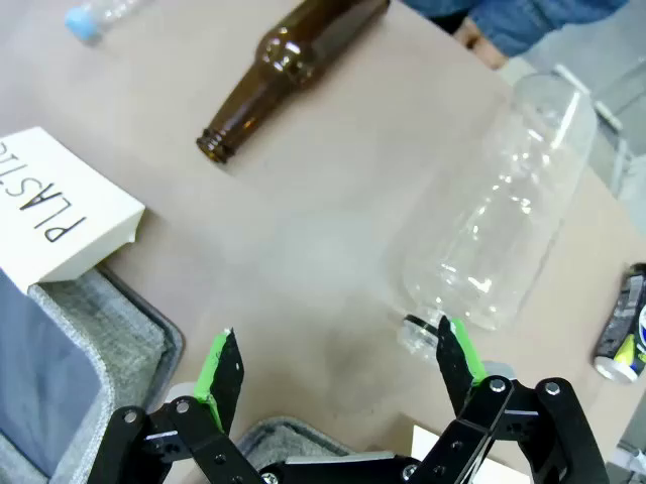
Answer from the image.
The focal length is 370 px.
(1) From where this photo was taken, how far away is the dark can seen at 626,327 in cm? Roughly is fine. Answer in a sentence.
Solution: The range from the camera to the dark can seen at 626,327 is 25 cm.
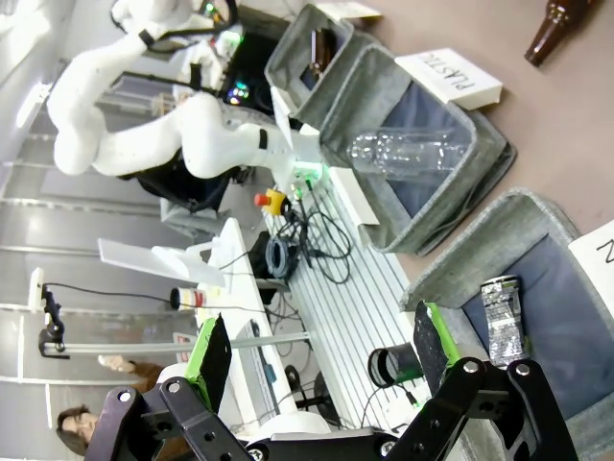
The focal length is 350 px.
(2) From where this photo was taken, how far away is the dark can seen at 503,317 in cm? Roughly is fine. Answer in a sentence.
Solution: The range from the camera to the dark can seen at 503,317 is 36 cm.
